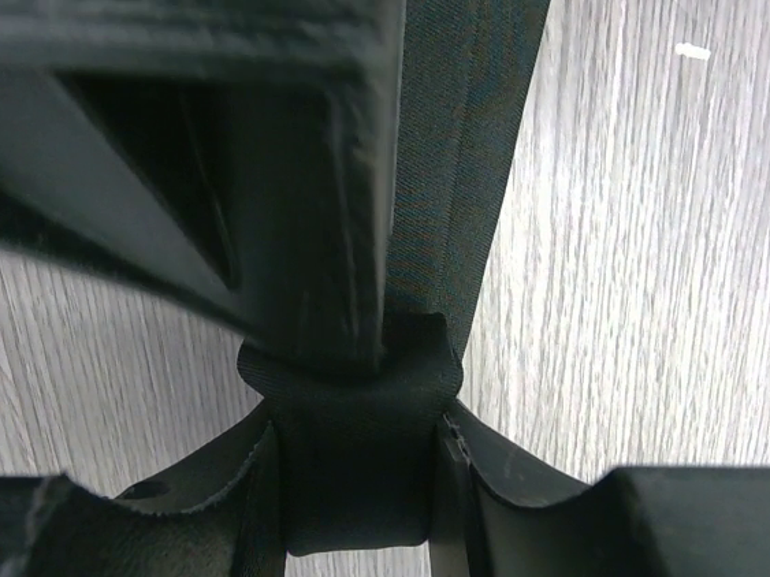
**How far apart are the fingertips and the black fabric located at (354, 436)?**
0.037 m

